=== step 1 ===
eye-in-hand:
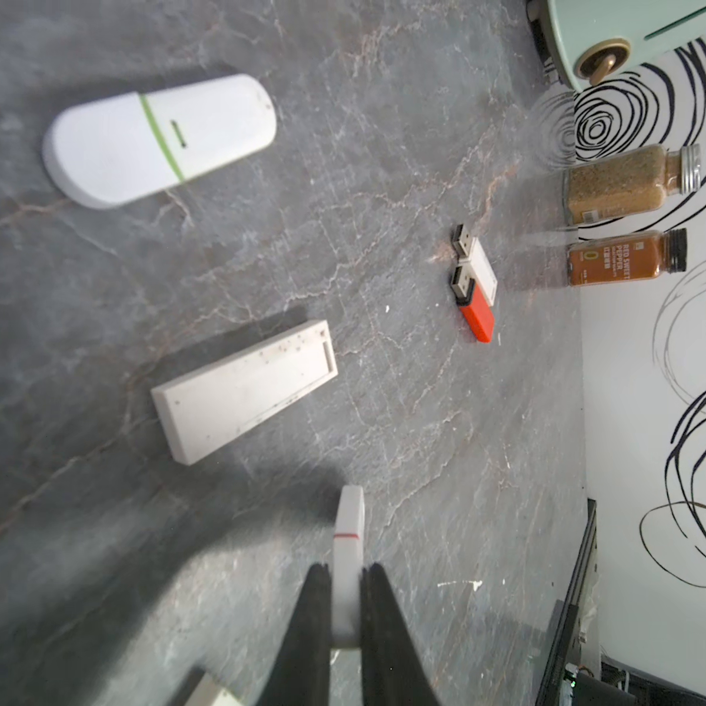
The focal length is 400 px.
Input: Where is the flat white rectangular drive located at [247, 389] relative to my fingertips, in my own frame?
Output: 2.5 cm to the left, 3.5 cm up, 2.6 cm forward
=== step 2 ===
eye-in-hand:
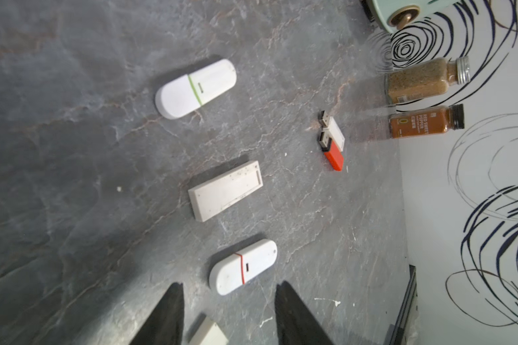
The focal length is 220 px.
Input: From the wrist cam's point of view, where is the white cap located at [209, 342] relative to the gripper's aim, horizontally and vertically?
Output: 1.1 cm to the left, 4.8 cm down
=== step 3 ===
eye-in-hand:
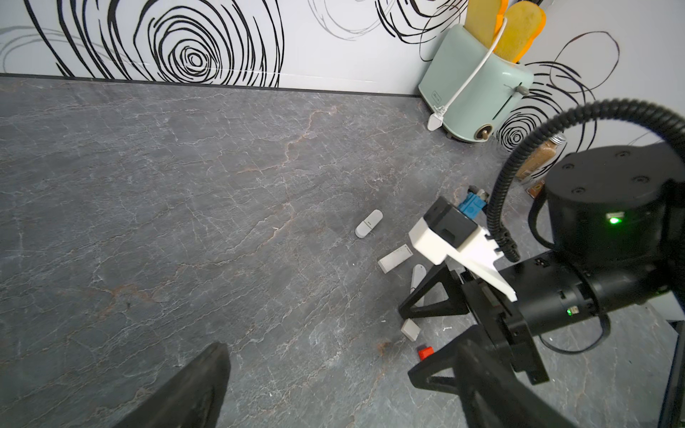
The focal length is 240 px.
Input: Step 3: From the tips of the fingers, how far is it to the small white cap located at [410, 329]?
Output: 22.3 cm
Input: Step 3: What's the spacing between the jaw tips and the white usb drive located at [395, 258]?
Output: 24.6 cm
